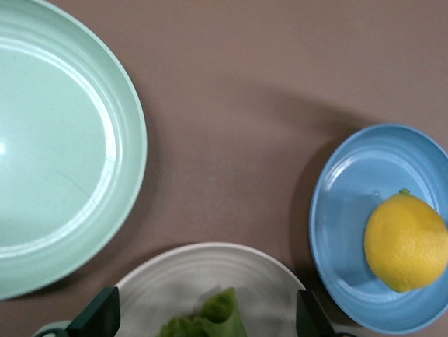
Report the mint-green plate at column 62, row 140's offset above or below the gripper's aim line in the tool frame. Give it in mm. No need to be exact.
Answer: up 93
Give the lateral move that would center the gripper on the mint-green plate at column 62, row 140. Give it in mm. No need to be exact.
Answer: left 109
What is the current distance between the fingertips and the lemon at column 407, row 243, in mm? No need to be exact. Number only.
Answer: 177
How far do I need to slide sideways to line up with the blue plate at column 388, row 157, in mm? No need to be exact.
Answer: right 174
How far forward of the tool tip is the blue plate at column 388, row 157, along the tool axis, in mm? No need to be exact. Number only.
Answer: 149
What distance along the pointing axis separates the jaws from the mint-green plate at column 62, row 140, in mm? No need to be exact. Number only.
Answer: 59
